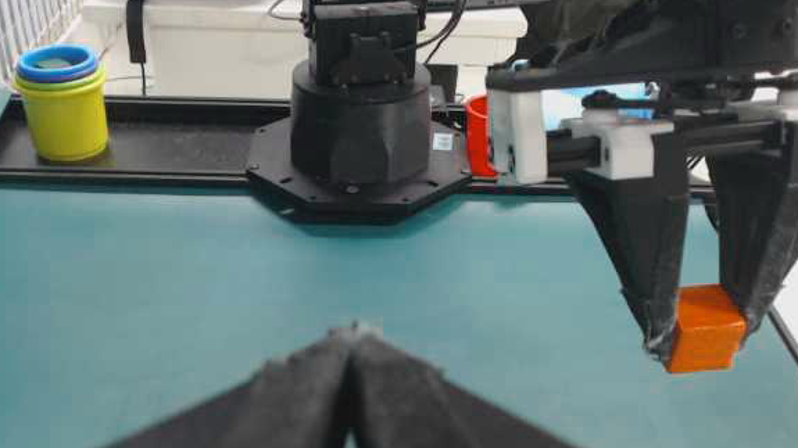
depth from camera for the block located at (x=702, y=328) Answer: Around 0.317 m.
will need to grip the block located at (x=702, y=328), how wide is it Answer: Somewhere near 0.026 m.
